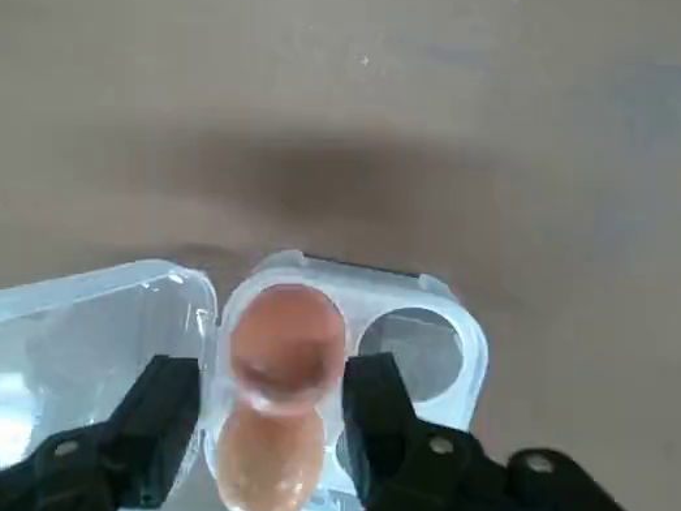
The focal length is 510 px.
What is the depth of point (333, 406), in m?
0.203
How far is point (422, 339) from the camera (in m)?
0.224
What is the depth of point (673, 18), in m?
0.192
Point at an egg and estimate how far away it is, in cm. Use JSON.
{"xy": [268, 463], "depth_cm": 18.3}
